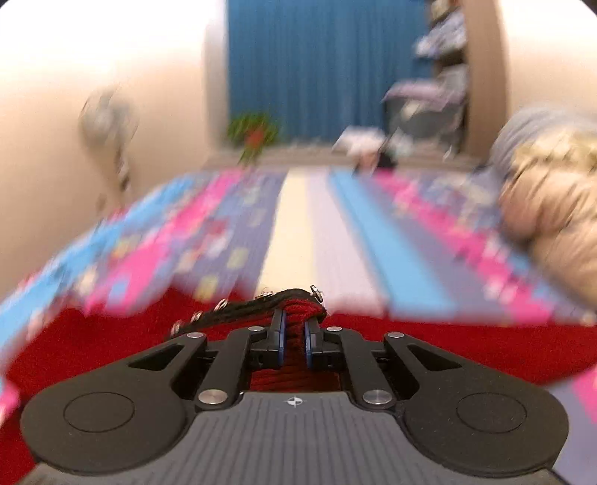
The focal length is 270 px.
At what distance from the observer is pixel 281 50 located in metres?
1.987

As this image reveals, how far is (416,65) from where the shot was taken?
1.977 m

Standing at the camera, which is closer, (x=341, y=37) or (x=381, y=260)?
(x=381, y=260)

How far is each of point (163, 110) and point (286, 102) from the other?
106.7cm

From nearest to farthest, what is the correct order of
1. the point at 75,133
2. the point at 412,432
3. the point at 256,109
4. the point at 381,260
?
1. the point at 412,432
2. the point at 381,260
3. the point at 75,133
4. the point at 256,109

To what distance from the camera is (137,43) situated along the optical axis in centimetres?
138.3

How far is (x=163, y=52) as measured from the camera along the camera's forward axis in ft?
4.737

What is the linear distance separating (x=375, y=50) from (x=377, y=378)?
105.24 inches

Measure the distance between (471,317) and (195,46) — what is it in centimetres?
208.5

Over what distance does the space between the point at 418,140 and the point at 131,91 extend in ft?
6.900

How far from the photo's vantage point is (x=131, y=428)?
0.041 metres

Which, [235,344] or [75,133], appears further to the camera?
[75,133]

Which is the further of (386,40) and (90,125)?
(386,40)

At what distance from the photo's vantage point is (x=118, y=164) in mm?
1591

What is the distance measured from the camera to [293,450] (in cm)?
4.2

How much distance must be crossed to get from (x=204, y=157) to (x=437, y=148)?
65.76 inches

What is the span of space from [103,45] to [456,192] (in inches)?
97.29

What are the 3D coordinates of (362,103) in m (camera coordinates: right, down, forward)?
(0.590, -1.257, 2.135)

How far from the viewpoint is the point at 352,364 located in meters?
0.072

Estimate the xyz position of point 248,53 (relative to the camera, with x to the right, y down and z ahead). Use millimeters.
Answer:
(-407, -1730, 2007)

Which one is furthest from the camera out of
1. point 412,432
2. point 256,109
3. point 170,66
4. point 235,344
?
point 256,109

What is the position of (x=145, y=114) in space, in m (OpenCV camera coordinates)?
(-1.057, -0.959, 1.612)

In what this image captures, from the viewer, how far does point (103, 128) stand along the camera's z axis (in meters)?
1.344
